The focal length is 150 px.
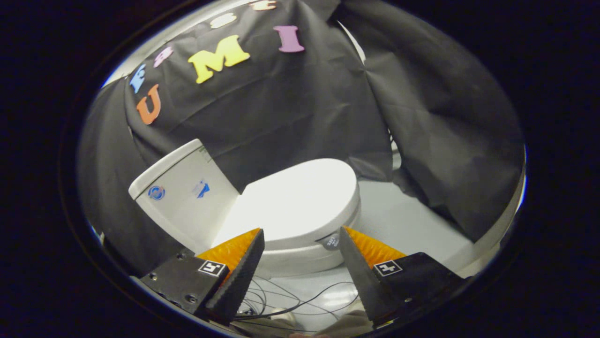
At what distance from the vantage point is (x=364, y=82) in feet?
2.419

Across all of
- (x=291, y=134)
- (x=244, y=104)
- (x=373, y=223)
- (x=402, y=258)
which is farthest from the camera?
(x=291, y=134)

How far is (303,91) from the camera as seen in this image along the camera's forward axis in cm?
92.1

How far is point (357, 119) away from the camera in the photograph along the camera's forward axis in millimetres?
972

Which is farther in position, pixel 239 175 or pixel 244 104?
pixel 239 175

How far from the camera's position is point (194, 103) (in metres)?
0.761

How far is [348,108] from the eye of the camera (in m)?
0.949

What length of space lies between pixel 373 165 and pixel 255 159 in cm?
91.2

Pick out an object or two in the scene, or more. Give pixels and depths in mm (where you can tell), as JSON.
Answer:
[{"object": "small round dark sticker", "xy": [331, 241]}, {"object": "white tank", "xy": [183, 193], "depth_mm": 367}]

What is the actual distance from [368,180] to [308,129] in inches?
24.46

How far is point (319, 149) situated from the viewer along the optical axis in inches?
46.51

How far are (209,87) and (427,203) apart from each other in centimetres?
161.3

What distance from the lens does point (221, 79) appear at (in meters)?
0.722

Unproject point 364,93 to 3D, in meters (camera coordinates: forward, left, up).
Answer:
(0.801, -0.392, 0.585)

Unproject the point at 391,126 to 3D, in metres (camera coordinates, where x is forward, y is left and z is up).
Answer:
(0.687, -0.472, 0.283)

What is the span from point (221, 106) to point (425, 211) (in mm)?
1482

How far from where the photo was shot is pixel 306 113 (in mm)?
1023

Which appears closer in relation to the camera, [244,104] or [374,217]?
[374,217]
